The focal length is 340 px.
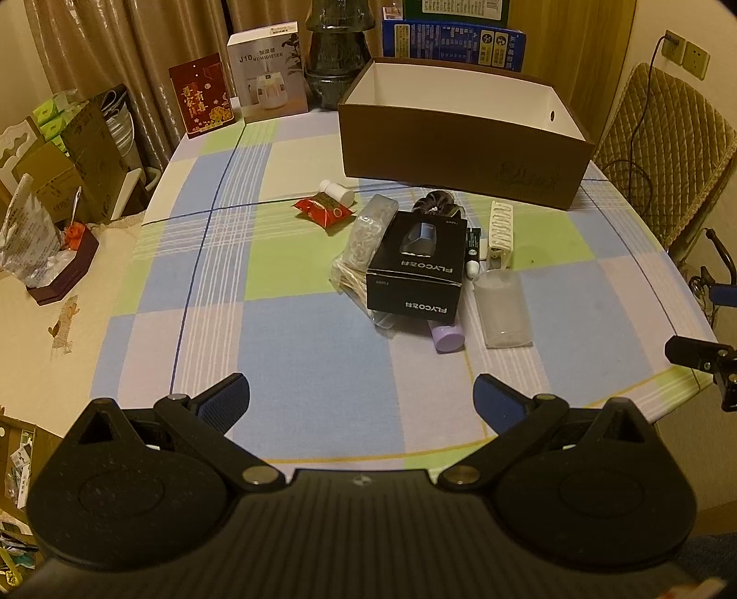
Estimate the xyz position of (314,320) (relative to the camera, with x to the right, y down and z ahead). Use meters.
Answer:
(-0.047, 0.027, 0.340)

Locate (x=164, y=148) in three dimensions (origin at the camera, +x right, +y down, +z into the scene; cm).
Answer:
(-101.2, -74.8, 143.8)

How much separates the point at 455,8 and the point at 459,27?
4.2cm

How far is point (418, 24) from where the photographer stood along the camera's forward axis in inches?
18.72

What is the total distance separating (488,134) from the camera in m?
0.371

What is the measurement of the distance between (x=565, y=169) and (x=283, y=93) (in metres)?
0.516

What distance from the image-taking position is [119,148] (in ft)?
3.721

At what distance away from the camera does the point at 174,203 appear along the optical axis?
1.554 ft

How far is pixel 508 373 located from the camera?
294mm

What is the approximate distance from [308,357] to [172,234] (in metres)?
0.287

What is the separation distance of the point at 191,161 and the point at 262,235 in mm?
281

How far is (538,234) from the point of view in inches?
15.83

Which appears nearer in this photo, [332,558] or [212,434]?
[332,558]

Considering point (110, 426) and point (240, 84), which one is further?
point (240, 84)

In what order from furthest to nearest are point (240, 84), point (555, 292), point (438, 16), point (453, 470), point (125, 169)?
1. point (125, 169)
2. point (240, 84)
3. point (438, 16)
4. point (555, 292)
5. point (453, 470)

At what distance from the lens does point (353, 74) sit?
54.2 centimetres

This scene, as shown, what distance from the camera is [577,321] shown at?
322mm
